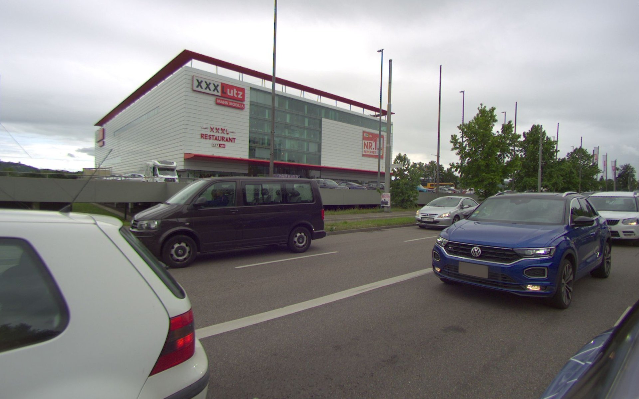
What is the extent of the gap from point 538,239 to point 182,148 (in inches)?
2917

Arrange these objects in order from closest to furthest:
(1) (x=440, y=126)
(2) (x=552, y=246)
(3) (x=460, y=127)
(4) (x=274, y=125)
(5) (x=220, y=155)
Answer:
(2) (x=552, y=246), (4) (x=274, y=125), (1) (x=440, y=126), (3) (x=460, y=127), (5) (x=220, y=155)

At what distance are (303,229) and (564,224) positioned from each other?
18.4 feet

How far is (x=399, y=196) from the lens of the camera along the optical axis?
24956 mm

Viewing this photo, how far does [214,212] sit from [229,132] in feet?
241

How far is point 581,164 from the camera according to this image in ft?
197

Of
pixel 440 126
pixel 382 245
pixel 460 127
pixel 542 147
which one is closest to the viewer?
pixel 382 245

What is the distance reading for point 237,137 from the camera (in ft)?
258

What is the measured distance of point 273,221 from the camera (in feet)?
26.7

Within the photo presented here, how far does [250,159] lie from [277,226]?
68299mm

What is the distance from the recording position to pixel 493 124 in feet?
114

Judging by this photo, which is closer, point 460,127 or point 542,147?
point 460,127

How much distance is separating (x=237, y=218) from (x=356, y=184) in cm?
2382

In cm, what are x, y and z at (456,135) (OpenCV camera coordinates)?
(1489, -608, 3472)

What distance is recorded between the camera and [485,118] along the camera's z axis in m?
34.1

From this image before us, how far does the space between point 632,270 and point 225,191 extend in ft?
28.4

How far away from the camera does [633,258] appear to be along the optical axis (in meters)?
7.63

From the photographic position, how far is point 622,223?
31.6 feet

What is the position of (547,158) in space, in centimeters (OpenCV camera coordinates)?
(3043, -464, 4317)

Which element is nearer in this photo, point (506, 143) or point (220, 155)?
point (506, 143)

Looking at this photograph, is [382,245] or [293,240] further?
[382,245]

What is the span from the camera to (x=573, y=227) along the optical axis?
473cm

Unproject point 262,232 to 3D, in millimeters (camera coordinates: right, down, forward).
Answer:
(-1276, 845, 7961)
